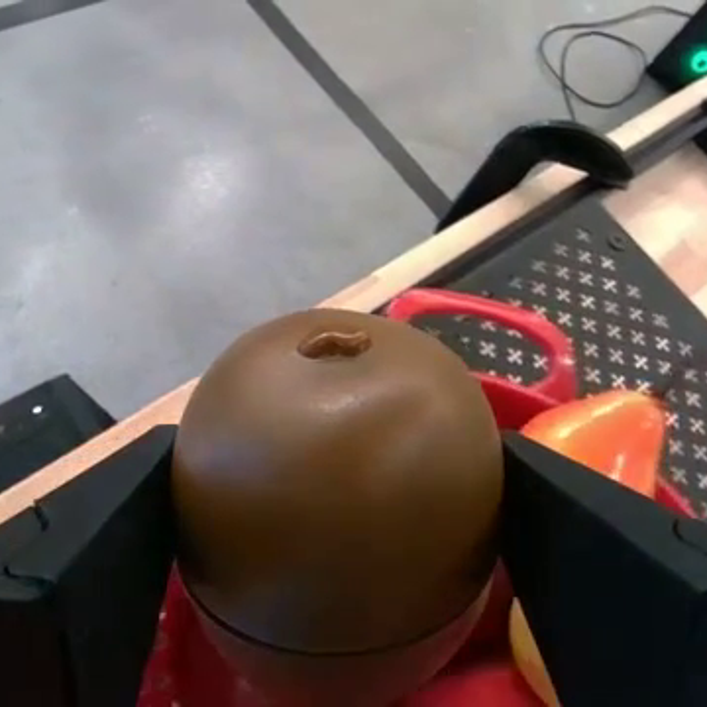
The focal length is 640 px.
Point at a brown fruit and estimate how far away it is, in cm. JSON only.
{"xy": [336, 482], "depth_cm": 8.1}
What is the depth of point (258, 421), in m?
0.086
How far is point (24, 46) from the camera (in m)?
1.499
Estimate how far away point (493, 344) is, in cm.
23.5
